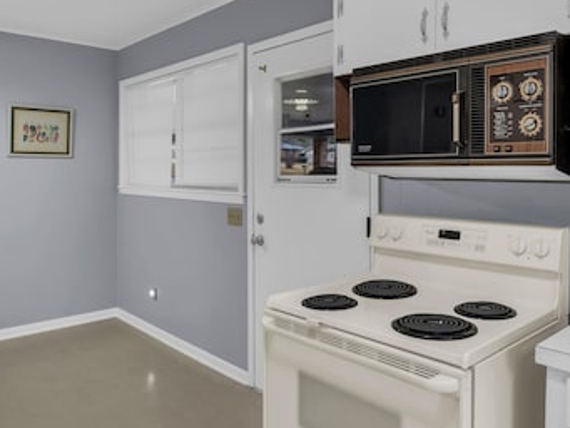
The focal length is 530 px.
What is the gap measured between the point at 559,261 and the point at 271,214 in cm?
181

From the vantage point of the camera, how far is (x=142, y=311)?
4576mm

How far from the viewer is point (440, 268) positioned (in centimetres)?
196

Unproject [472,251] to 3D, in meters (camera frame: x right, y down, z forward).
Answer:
(0.66, 0.13, 1.82)

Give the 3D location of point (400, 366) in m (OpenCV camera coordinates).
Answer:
(0.31, 0.40, 1.43)

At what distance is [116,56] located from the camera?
190 inches

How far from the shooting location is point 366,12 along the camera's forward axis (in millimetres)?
1998

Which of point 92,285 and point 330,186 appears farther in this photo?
point 92,285

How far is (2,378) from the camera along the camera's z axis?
366 cm

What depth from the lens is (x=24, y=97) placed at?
4.38 meters

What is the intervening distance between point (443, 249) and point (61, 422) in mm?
2300

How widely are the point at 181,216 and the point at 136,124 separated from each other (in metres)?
1.10

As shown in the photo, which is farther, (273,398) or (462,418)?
(273,398)

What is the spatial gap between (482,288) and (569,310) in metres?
0.28

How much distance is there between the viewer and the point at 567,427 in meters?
1.26

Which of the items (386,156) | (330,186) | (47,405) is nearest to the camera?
(386,156)

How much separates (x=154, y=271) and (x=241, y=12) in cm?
216

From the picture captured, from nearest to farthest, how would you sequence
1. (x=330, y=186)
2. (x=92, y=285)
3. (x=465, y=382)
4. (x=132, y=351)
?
(x=465, y=382) < (x=330, y=186) < (x=132, y=351) < (x=92, y=285)

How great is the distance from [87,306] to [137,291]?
53cm

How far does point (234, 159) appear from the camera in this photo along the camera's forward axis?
3.52 meters

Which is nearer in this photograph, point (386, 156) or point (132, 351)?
point (386, 156)

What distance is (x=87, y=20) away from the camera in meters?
4.00

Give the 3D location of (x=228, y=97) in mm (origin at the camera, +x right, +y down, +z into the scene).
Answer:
(-369, -780, 3537)
